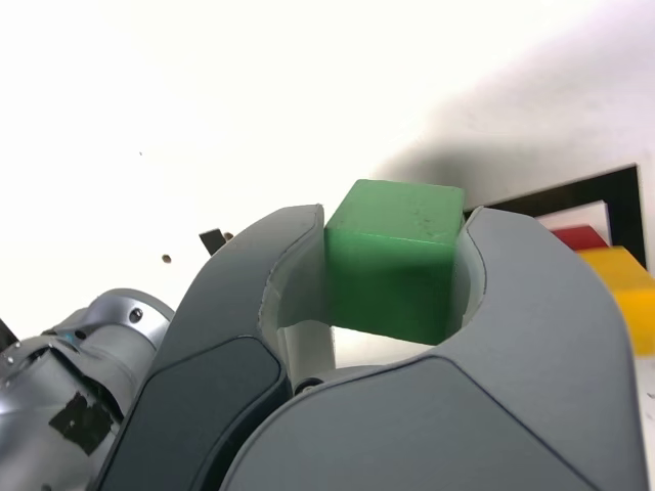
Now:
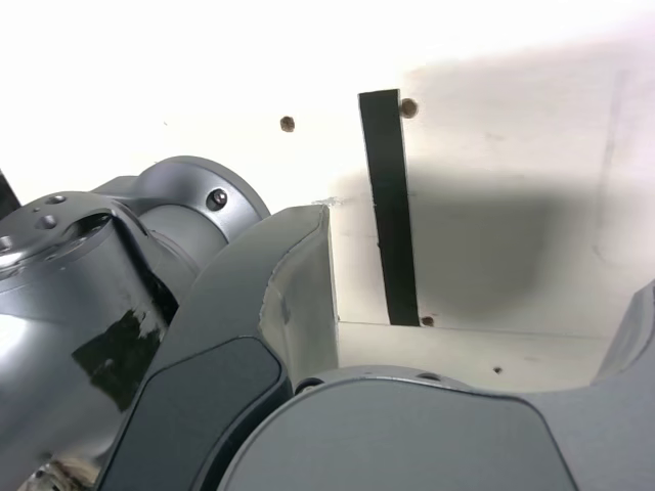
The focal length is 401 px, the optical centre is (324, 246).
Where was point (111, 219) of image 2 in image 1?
[49, 349]
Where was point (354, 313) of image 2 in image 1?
hidden
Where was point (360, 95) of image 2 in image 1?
[200, 235]
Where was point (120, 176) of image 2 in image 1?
[78, 309]
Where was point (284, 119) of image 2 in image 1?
[163, 256]
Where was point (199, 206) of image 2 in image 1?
[124, 321]
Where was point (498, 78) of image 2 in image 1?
[269, 212]
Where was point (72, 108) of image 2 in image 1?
[38, 272]
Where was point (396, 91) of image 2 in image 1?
[218, 230]
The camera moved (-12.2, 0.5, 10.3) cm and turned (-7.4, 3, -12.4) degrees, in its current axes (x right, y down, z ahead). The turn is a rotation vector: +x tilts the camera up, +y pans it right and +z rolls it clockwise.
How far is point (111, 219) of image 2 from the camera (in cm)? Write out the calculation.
In image 1: (49, 349)
Lens distortion: small
Without the rotation = (49, 349) rotated by (7.4, -3, 12.4) degrees = (11, 234)
Parallax in x = 11 - 111 = -100 px
Pixels from centre = 11 - 324 = -313 px
Depth = (focal length * move right - pixels from centre * move ahead) / parallax = (401 * (-12.2) - (-313) * 10.3) / (-100) = (-4892.2 - (-3223.9)) / (-100) = -1668.3 / (-100) = 16.7 cm
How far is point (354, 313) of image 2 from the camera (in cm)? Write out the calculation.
In image 1: hidden, so can't triangulate
Depth by eye ≈ 27.3 cm
